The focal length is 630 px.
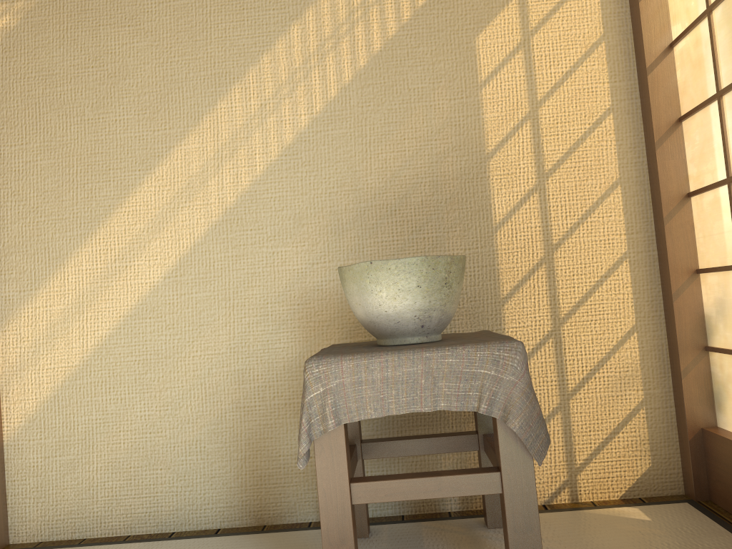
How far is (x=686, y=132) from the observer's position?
2051 mm

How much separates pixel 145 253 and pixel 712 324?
190 centimetres

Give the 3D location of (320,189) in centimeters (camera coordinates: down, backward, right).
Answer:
(-30, -221, -16)

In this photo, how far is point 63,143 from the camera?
2265 mm

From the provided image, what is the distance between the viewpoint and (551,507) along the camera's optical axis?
2090mm

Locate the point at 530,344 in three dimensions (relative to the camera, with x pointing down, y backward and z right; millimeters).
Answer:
(236, -2147, 556)

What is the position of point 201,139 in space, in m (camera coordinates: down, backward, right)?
(-0.48, -2.24, -0.58)

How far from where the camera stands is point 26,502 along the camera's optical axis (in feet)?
7.26

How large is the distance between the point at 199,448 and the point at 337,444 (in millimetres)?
864

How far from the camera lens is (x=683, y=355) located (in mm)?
2046

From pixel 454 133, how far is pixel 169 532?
169 cm

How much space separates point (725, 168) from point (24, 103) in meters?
2.33

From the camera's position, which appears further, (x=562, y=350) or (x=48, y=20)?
(x=48, y=20)

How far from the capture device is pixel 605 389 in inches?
83.8

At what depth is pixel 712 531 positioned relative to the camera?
175cm

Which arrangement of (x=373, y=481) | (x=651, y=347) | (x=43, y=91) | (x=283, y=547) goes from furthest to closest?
(x=43, y=91) > (x=651, y=347) > (x=283, y=547) > (x=373, y=481)

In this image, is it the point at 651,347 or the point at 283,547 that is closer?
the point at 283,547

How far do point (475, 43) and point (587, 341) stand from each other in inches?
43.0

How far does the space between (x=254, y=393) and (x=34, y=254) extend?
929 mm

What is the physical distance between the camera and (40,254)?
225 centimetres

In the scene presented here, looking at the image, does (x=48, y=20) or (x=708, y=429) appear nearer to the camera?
(x=708, y=429)

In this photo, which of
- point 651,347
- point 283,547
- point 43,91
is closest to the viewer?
point 283,547

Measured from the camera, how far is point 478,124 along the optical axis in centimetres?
219
